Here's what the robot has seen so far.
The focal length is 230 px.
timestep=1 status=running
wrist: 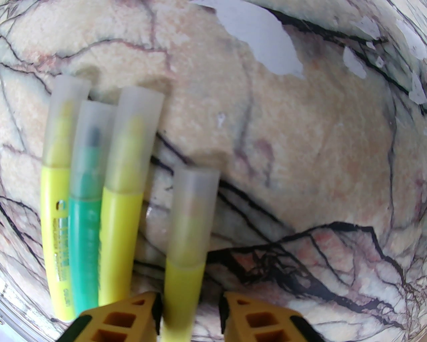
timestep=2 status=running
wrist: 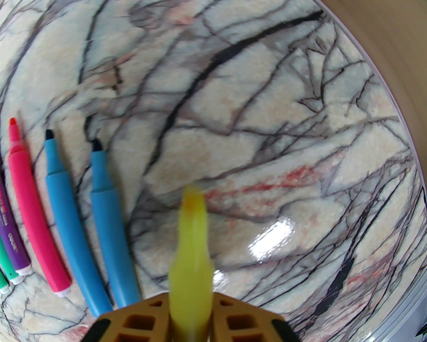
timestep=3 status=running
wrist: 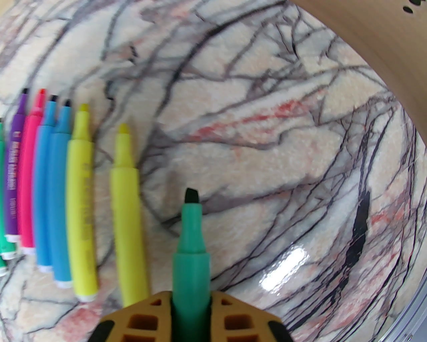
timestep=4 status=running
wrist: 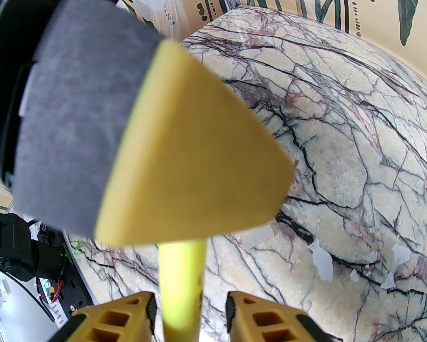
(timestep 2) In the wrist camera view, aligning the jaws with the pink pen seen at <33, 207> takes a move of 9.9 centimetres to the left and 1.6 centimetres up.
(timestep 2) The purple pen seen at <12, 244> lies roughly 13.3 centimetres from the fingertips.
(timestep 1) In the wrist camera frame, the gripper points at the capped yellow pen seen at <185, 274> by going up.
